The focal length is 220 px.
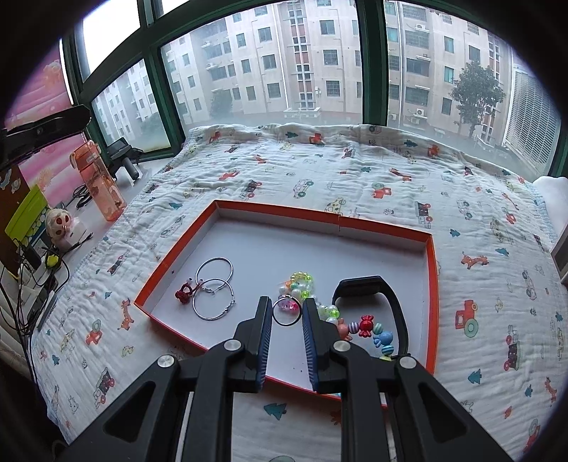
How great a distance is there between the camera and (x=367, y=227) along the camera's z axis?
0.247 m

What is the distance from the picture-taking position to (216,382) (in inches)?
2.31

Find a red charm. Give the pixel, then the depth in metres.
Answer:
(184, 291), 0.225 metres

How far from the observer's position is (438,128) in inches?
14.32

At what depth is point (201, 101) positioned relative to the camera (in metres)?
0.511

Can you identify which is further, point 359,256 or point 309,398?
point 359,256

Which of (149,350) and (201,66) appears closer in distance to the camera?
(149,350)

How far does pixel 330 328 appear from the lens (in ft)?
0.301

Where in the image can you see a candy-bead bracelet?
[369,332]

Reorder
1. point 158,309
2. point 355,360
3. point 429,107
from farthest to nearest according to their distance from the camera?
1. point 429,107
2. point 158,309
3. point 355,360

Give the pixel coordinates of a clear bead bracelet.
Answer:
(302, 284)

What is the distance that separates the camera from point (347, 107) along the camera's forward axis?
16.54 inches

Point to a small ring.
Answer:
[287, 313]

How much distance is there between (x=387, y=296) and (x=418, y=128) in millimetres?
435

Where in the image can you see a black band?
[373, 284]

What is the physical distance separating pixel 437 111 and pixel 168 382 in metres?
0.595

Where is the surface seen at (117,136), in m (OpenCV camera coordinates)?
(-0.786, -0.514, 0.699)

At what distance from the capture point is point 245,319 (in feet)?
0.685

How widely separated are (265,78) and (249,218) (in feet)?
1.294

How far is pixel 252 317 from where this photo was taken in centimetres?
21.0

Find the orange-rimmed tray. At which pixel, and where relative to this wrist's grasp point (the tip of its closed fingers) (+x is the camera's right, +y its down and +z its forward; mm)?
(431, 269), offset (155, -11, 65)

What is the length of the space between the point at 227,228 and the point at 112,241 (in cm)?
26.8

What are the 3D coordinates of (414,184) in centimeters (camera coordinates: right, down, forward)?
(22.9, -10.9, 32.7)
